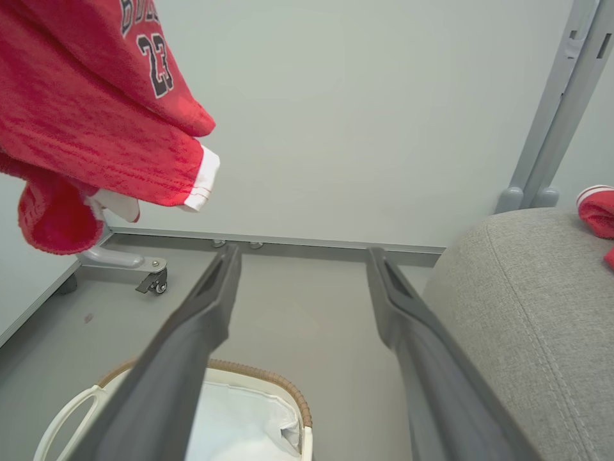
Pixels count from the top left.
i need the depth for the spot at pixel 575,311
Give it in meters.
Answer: 0.246 meters
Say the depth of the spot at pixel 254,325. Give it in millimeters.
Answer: 647 millimeters
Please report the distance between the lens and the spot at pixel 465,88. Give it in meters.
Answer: 0.526 meters
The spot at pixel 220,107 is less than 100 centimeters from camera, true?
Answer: Yes
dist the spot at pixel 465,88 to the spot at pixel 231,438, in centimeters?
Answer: 64.8 centimeters
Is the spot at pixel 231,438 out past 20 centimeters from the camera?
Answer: Yes
